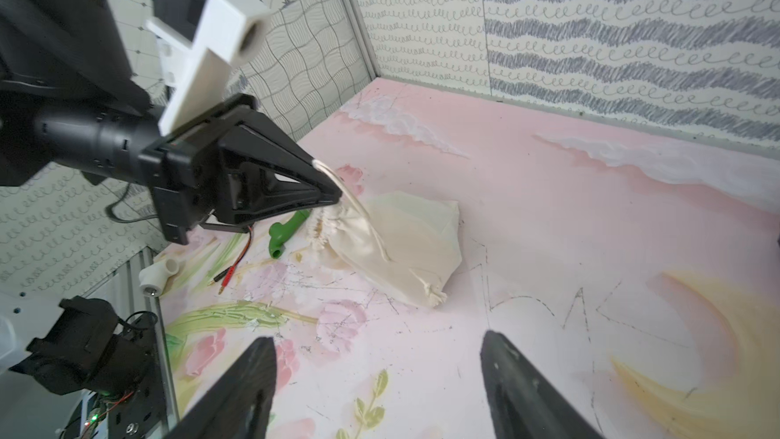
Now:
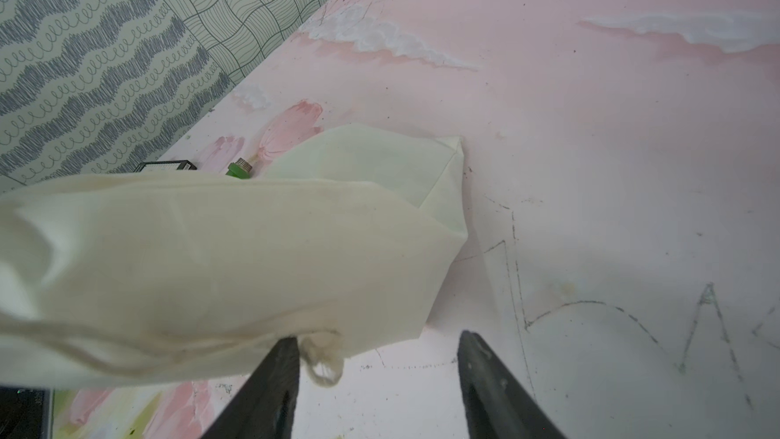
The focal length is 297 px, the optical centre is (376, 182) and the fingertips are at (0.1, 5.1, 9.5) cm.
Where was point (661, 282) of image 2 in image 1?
[559, 287]
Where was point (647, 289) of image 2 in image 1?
[552, 290]
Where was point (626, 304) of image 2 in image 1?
[541, 297]
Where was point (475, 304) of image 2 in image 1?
[464, 297]
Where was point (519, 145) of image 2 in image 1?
[492, 209]
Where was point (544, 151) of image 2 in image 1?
[506, 214]
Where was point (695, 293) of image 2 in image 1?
[574, 292]
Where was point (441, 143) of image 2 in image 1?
[446, 205]
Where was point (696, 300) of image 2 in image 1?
[574, 295]
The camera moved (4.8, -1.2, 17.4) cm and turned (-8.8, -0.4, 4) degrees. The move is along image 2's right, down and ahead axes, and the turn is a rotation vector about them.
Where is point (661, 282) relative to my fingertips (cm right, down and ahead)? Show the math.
In image 1: (559, 287)
Lens distortion: small
Corrected for the turn = (559, 287) rotated by (8.8, 0.4, -4) degrees = (560, 226)
Shift in x = 560 - 661 = -101 px
Pixels from centre = 560 - 376 = 184 px
Depth = (focal length × move right - pixels from centre × move ahead) / shift = (297 × 4.8 - 184 × 17.4) / (-101) = (1425.6 - 3201.6) / (-101) = -1776 / (-101) = 17.6 cm
Right of the camera ≈ 17.0 cm
Down from the camera ≈ 5.5 cm
From the fingertips = (right, down, depth) - fingertips = (17.0, 5.5, 17.6) - (0.1, 5.1, 9.5) = (16.9, 0.4, 8.1) cm
Is that point where the fingertips would close? no
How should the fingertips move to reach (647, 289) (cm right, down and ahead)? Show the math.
In image 1: (552, 290)
Lens distortion: small
Corrected for the turn = (552, 290) rotated by (8.8, 0.4, -4) degrees = (553, 229)
Shift in x = 553 - 647 = -94 px
Pixels from centre = 553 - 376 = 177 px
Depth = (focal length × move right - pixels from centre × move ahead) / shift = (297 × 4.8 - 177 × 17.4) / (-94) = (1425.6 - 3079.8) / (-94) = -1654.2 / (-94) = 17.6 cm
Right of the camera ≈ 16.2 cm
Down from the camera ≈ 5.9 cm
From the fingertips = (right, down, depth) - fingertips = (16.2, 5.9, 17.6) - (0.1, 5.1, 9.5) = (16.1, 0.8, 8.1) cm
Is that point where the fingertips would close? no
